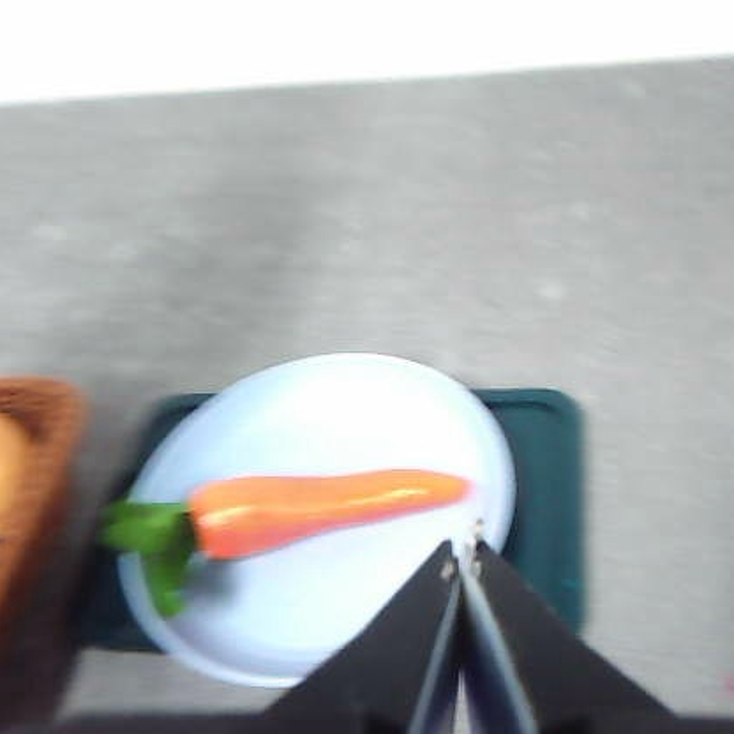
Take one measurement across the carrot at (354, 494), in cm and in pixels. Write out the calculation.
Actual size ≈ 12.7 cm
Endpoints: (194, 526), (450, 475)
Apparent size = sqrt((450 - 194)^2 + (526 - 475)^2) = 261 px
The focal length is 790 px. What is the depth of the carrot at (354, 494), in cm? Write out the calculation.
Distance from the camera = focal length * actual size / apparent size = 790 * 12.7 / 261 = 38.4 cm
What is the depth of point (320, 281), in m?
0.543
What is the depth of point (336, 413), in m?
0.450
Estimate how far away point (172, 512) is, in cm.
38.1
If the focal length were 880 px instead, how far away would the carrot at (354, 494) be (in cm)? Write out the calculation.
Distance from the camera = focal length * actual size / apparent size = 880 * 12.7 / 261 = 42.8 cm
